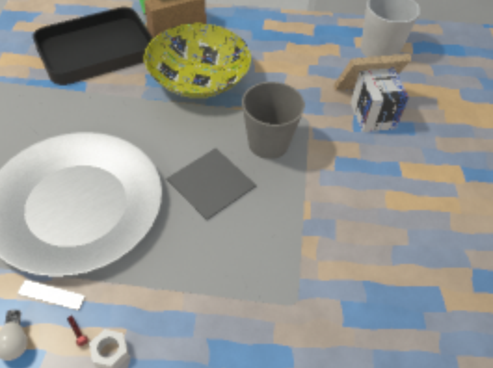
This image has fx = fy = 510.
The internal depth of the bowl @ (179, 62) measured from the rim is 45 mm.
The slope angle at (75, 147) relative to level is 19 deg.
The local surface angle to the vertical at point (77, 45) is 90 deg.
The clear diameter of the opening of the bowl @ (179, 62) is 172 mm.
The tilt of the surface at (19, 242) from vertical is 71 deg.
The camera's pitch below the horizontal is 53 deg.
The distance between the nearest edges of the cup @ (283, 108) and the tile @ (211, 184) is 38 mm.
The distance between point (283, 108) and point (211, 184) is 164 mm.
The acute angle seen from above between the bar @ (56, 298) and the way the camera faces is 79 deg.
